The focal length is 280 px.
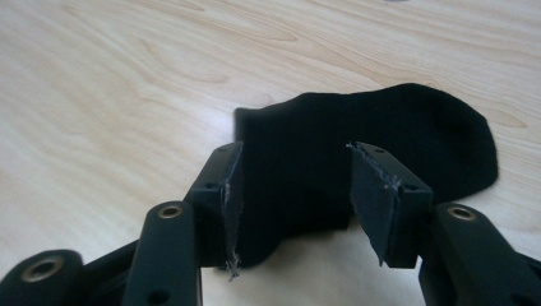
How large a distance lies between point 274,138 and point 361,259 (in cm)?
8.4

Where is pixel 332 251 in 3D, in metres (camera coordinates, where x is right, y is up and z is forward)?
(0.033, -0.051, 0.143)

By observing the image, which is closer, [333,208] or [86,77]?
[333,208]

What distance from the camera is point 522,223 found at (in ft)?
0.461

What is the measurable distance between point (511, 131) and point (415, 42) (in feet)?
0.299

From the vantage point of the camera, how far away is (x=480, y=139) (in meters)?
0.163

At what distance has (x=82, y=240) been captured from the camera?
0.160 meters

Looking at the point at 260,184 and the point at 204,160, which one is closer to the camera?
the point at 260,184

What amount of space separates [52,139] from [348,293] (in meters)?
0.220

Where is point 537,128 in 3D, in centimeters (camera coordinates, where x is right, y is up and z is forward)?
(16.2, 1.5, 16.6)

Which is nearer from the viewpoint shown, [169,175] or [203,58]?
[169,175]

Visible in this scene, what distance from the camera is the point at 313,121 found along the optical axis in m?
0.178

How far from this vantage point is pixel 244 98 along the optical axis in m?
0.199

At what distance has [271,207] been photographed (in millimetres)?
149

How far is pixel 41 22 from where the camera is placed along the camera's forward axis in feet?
0.900

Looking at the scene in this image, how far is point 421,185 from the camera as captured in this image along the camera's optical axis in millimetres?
73

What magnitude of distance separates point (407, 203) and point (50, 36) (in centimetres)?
33.3

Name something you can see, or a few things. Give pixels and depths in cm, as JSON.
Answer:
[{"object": "crumpled sock", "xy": [383, 134], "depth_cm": 17.1}]
